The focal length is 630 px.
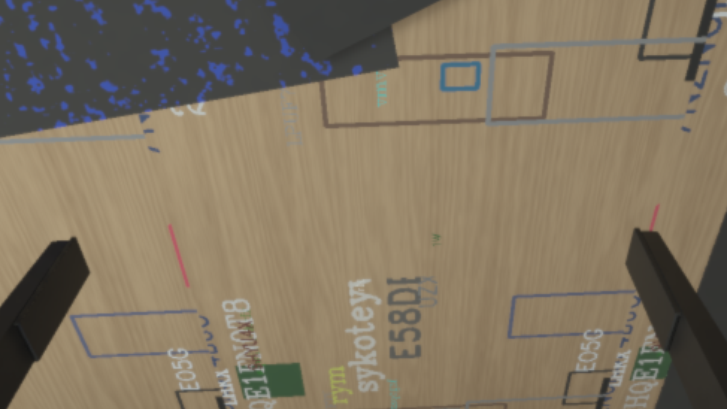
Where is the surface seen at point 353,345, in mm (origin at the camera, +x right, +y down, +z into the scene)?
(-8, 107, 486)

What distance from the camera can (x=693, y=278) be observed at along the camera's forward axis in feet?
1.455

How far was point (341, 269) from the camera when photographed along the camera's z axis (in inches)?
17.26

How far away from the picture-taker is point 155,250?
0.428 meters

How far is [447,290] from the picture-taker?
0.451 m

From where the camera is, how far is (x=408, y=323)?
0.471 metres

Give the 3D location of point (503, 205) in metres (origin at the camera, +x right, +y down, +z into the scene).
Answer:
(0.090, 0.000, 0.404)

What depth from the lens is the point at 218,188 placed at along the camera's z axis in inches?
15.64

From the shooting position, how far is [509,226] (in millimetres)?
415

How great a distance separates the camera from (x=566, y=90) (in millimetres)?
354

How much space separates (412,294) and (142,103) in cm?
21.9

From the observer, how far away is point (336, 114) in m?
0.365

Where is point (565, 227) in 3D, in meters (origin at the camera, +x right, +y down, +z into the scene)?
(0.134, 0.015, 0.415)

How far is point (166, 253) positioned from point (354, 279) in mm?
126
